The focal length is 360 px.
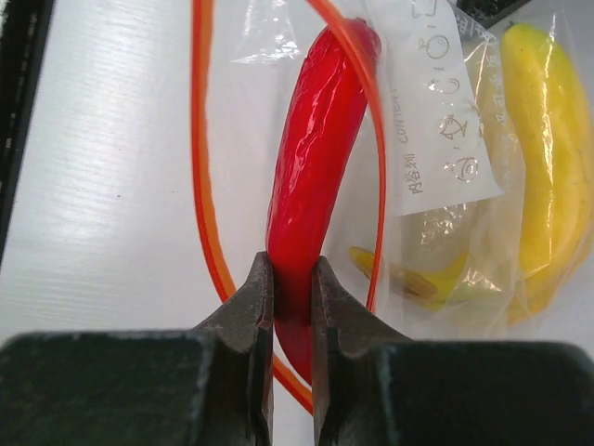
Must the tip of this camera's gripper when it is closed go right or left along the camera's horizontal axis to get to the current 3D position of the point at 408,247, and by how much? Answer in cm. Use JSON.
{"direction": "right", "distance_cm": 6.8}

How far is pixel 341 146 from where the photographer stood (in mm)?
119

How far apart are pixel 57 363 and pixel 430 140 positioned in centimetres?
15.4

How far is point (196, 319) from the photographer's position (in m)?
0.221

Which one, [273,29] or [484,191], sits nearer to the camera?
[484,191]

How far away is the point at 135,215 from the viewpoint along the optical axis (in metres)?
0.213

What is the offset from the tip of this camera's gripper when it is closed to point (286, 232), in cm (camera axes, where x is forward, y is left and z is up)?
(-2.5, 0.3, 1.3)

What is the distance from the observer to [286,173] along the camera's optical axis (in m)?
0.122

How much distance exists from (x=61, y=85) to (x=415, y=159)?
0.199 metres

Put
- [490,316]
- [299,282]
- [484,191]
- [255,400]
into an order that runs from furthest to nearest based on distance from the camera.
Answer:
[490,316]
[484,191]
[299,282]
[255,400]

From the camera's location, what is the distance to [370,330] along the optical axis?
78 mm

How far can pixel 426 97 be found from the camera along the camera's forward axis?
0.501 feet

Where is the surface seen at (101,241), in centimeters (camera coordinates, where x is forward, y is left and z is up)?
(21.1, 11.6, -1.1)

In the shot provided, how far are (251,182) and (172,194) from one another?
0.048m

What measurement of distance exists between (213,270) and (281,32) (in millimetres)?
154

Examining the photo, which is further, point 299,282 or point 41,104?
point 41,104

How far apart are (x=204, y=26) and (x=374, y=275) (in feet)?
0.603

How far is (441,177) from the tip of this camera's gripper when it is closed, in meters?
0.075

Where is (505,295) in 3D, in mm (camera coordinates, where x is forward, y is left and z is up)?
(194, -111, -39)

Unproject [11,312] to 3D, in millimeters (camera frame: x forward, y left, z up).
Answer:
(204, 164, -51)

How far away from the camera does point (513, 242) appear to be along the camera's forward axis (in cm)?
18.7

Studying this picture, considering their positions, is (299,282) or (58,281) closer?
(299,282)

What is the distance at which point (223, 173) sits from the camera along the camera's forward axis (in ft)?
0.726

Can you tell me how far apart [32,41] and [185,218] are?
0.130 metres

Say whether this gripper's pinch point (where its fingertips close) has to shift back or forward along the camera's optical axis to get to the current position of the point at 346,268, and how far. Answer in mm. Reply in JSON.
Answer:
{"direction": "forward", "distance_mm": 85}

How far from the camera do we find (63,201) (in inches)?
8.14

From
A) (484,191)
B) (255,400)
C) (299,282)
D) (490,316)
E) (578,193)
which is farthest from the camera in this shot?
(490,316)
